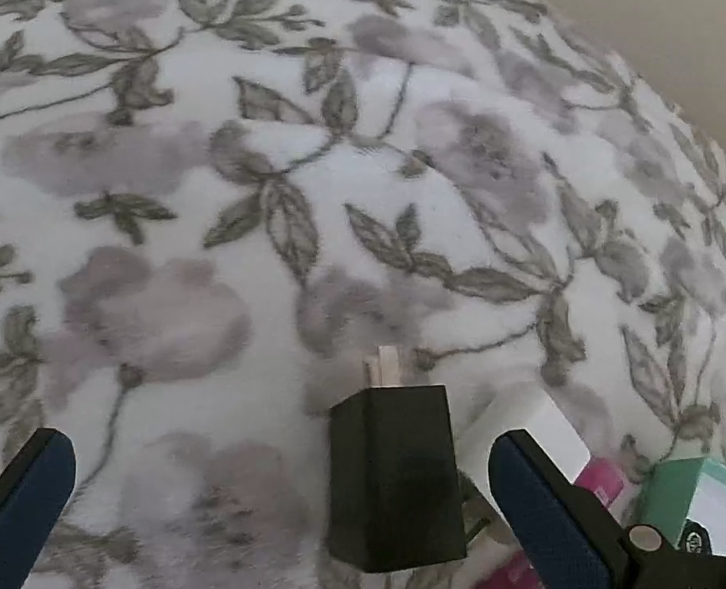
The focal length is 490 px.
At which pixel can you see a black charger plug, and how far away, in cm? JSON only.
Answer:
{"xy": [398, 480], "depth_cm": 12.7}

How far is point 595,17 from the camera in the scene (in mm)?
317

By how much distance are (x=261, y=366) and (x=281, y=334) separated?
13mm

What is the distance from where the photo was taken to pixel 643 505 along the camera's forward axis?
193mm

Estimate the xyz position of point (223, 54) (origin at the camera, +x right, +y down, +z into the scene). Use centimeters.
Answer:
(-6.1, -11.1, 20.2)

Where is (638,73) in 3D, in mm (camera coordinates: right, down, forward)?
(219, -165, 309)

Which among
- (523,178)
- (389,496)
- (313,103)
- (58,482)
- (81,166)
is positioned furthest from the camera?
(523,178)

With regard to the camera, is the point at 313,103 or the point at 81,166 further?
the point at 313,103

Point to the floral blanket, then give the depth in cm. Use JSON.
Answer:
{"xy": [121, 143], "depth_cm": 15.8}

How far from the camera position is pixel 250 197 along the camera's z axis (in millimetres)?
181

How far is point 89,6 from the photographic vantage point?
0.194m

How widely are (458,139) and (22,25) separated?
228 mm

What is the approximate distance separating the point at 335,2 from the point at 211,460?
23.4cm

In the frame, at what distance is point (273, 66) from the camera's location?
20.6 centimetres

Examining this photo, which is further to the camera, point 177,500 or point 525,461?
point 177,500

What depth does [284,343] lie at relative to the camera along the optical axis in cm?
16.9

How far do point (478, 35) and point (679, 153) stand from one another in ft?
0.556

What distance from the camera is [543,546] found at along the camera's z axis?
0.087 m

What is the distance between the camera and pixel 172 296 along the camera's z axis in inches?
6.35
